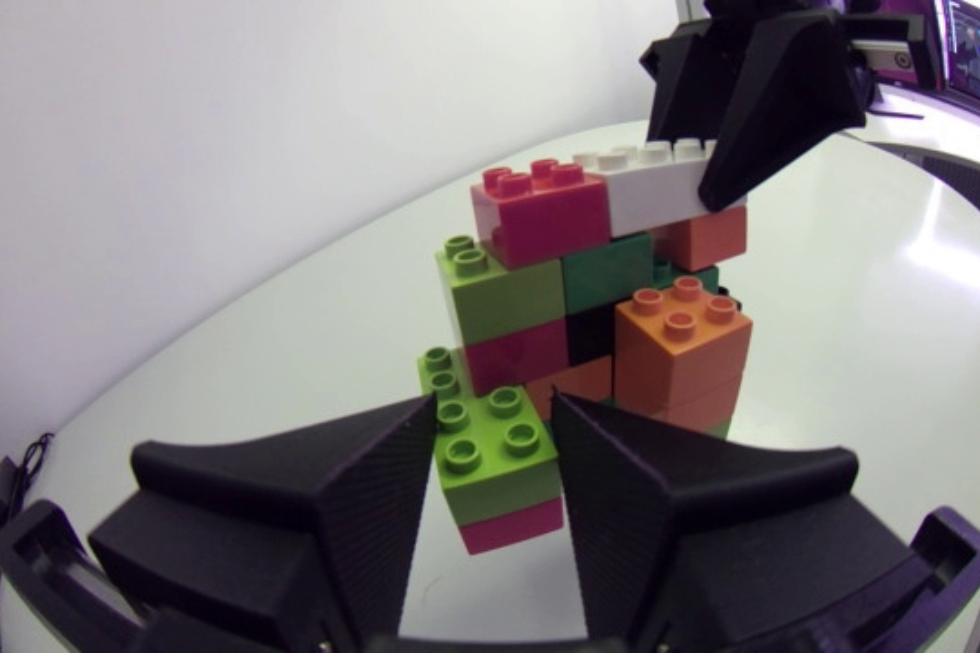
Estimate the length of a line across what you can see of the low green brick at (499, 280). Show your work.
Real span ≈ 3.1 cm
Endpoints: (447, 294), (559, 265)
Span in pixels = sqrt((559 - 447)^2 + (294 - 265)^2) = 116 px
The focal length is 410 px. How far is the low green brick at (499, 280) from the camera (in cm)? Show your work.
Distance = focal length * real span / span in pixels = 410 * 3.1 / 116 = 11.0 cm
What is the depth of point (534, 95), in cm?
80.7
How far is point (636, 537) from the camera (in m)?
0.047
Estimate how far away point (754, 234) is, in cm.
39.3
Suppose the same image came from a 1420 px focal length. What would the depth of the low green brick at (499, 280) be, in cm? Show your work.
Distance = focal length * real span / span in pixels = 1420 * 3.1 / 116 = 37.9 cm
